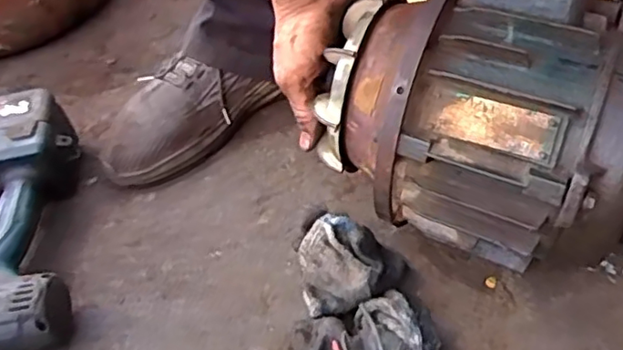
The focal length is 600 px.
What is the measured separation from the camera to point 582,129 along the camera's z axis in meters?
0.352

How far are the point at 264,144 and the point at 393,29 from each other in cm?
21.9

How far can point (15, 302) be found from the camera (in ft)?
1.441

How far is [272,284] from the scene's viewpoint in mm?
494

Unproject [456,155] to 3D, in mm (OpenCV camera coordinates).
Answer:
(93, -14, 383)

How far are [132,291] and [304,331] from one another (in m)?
0.156

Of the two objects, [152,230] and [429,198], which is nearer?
[429,198]

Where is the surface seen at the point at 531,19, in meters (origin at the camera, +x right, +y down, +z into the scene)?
(0.140, -0.099, 0.372)

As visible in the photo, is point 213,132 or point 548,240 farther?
point 213,132

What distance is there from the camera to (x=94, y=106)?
0.666 m

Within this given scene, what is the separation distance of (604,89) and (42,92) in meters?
0.478

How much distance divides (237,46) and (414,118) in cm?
25.2

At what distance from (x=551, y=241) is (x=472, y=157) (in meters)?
0.077

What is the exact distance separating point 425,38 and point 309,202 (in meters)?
0.217

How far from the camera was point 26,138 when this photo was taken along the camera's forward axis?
0.524 m

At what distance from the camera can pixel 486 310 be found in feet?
1.529

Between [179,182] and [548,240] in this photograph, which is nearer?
[548,240]

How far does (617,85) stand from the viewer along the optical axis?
35.2cm

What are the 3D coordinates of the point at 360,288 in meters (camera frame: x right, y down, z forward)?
(0.035, 0.080, 0.438)

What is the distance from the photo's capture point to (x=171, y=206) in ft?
1.816

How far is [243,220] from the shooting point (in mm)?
539
